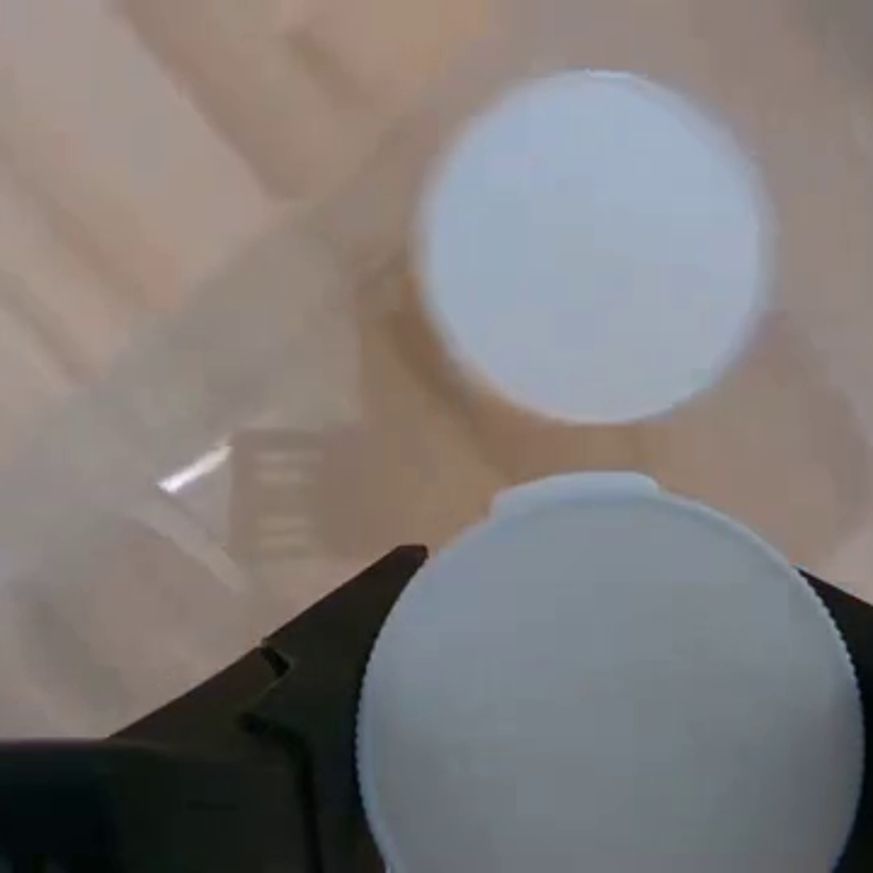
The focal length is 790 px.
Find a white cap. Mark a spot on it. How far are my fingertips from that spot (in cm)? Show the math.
Where the fingertips would meet: at (588, 578), depth ≈ 10.9 cm
White cap: at (609, 702), depth ≈ 7.3 cm
Forward = object depth − fingertip depth = 7.3 − 10.9 = -3.6 cm
Right of the fingertips ≈ -0.1 cm
Down from the fingertips ≈ 0.5 cm
Total distance = √(forward² + right² + down²) = √((-3.6)² + (-0.1)² + 0.5²) = 3.6 cm
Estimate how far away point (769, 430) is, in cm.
18.6
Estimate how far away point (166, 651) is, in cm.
17.6
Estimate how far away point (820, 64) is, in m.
0.179
